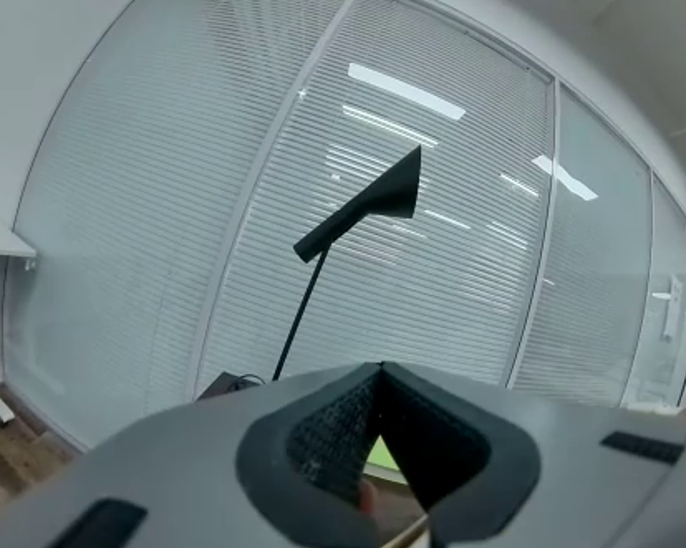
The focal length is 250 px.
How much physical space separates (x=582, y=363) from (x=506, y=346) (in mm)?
547

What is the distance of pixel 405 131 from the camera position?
0.753 m

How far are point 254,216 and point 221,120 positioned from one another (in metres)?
0.348

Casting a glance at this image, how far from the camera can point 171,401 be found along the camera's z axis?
74.6 centimetres

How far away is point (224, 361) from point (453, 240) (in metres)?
0.841

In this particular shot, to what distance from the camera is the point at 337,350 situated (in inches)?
30.65

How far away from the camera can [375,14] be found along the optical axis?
0.717 m

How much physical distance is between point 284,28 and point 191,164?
62.0cm

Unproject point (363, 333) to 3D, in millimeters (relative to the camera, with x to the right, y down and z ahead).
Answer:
(63, 188, 780)

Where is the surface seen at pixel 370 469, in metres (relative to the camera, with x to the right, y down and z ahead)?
(0.042, 0.386, 0.431)

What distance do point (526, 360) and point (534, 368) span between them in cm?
7.2

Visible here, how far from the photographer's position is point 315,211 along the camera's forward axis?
0.750 metres

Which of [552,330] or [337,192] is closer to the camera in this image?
[337,192]

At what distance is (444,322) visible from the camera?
0.793 m

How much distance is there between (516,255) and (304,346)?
0.820 meters

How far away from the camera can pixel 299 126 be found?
0.730 metres

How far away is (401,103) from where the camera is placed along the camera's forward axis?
2.449ft

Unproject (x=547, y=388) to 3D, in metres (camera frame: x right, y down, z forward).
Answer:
(0.873, 0.534, 0.847)

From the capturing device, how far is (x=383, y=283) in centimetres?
77.4

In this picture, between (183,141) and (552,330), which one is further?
(552,330)
